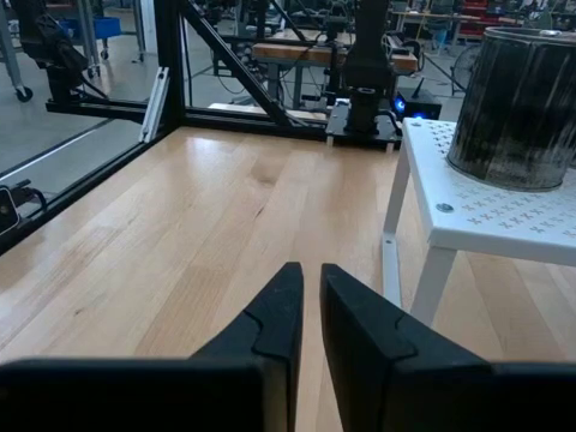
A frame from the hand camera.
camera-to-spot at (443, 88) distance - 361.2 cm.
relative depth the spot at (239, 147) wrt the spot at (252, 175) - 10.1 cm.
real distance the spot at (250, 273) to the spot at (239, 147) - 34.7 cm.
the spot at (60, 124) camera range - 299.1 cm.
nearest to cam (the spot at (327, 184)|the spot at (250, 273)) - The spot at (250, 273).
